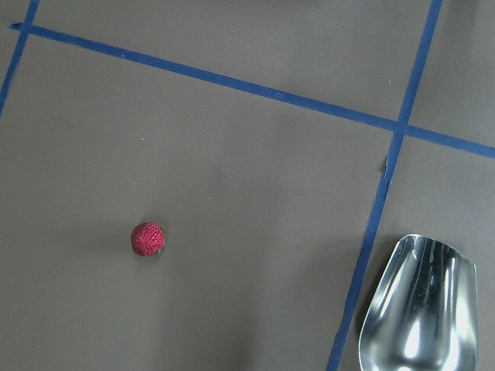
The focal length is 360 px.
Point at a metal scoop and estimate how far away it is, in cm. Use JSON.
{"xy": [420, 328], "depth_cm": 31.4}
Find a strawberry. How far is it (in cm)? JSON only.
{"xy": [148, 236], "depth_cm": 33.1}
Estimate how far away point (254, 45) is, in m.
0.359
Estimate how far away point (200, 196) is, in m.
0.353
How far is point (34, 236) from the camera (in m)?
0.362
